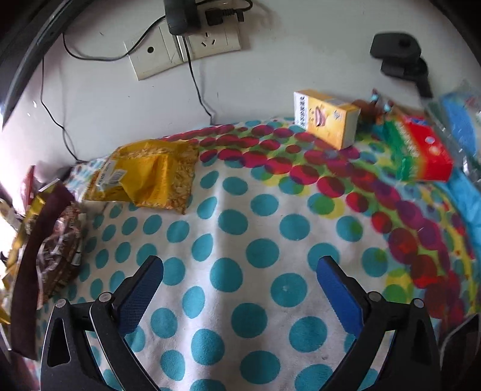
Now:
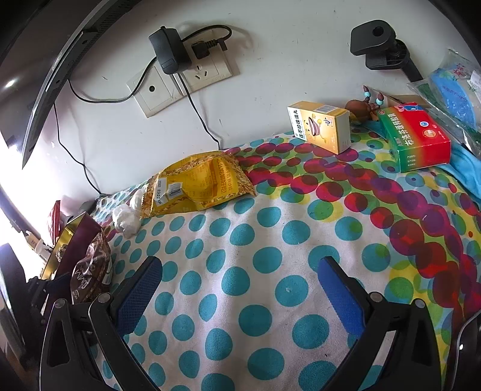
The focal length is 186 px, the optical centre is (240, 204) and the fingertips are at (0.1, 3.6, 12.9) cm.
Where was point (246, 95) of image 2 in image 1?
[252, 72]
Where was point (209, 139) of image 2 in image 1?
[202, 112]
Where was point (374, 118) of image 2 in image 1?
[378, 122]
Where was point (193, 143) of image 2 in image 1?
[183, 115]
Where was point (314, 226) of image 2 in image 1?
[314, 221]
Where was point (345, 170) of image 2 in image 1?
[347, 168]
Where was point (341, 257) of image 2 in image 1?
[341, 257]
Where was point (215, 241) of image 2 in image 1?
[202, 224]
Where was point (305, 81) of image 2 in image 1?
[316, 71]
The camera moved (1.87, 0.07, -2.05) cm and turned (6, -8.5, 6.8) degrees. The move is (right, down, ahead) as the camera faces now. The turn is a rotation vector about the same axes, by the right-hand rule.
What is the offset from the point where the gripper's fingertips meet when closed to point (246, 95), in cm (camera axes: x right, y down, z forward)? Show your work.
Same point in image 1: (252, 72)
Lens distortion: too large to triangulate
Depth by eye ≈ 25.0 cm
Right of the camera ≈ 1.1 cm
Down from the camera ≈ -16.8 cm
From the fingertips = (right, down, depth) - fingertips = (1.1, -16.8, 25.0) - (0.1, 3.6, 12.9) = (1.0, -20.4, 12.1) cm
Would closing now pinch that exact spot? no
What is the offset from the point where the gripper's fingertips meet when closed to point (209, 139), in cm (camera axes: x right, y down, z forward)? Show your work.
Same point in image 1: (202, 112)
Lens distortion: too large to triangulate
Depth by eye ≈ 31.2 cm
Right of the camera ≈ -5.3 cm
Down from the camera ≈ -11.5 cm
From the fingertips = (right, down, depth) - fingertips = (-5.3, -11.5, 31.2) - (0.1, 3.6, 12.9) = (-5.4, -15.1, 18.3) cm
Would closing now pinch that exact spot? no
